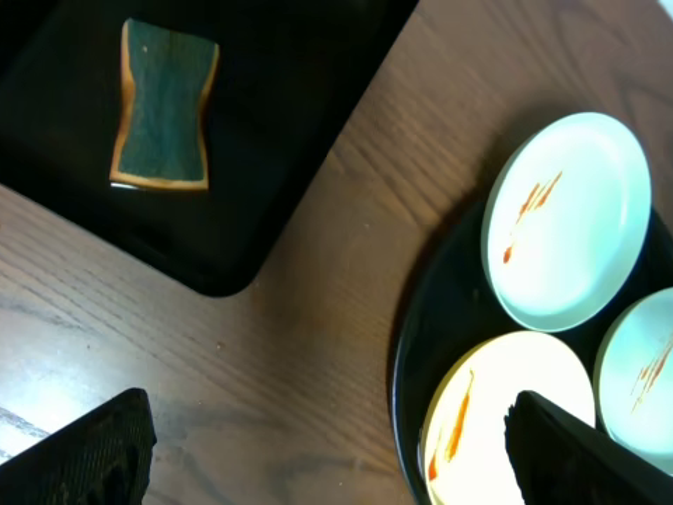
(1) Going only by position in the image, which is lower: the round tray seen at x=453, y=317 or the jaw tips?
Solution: In the image, the jaw tips appear lower than the round tray seen at x=453, y=317.
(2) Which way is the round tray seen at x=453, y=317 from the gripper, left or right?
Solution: Right, that's it.
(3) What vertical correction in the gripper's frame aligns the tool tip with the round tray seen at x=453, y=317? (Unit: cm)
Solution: Move the gripper 14.1 cm down.
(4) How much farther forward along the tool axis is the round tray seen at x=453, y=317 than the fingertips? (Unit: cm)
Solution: That'd be 24.5 cm.
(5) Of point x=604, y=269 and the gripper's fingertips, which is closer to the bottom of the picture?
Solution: The gripper's fingertips are nearer the bottom of the picture than point x=604, y=269.
